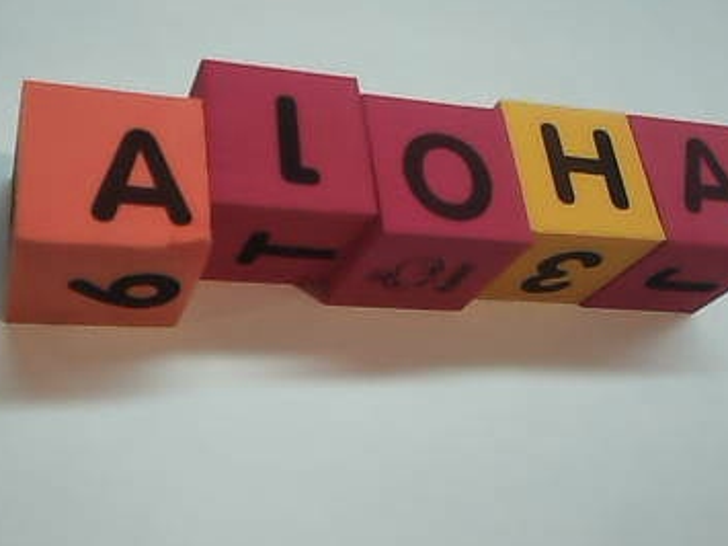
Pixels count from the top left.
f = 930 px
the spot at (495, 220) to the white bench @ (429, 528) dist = 95mm
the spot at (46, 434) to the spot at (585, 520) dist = 171mm
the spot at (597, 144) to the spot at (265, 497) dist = 160mm
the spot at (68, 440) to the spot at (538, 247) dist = 156mm
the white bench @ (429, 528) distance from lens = 288mm
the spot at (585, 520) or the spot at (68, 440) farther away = The spot at (585, 520)
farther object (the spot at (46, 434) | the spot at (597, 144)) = The spot at (597, 144)
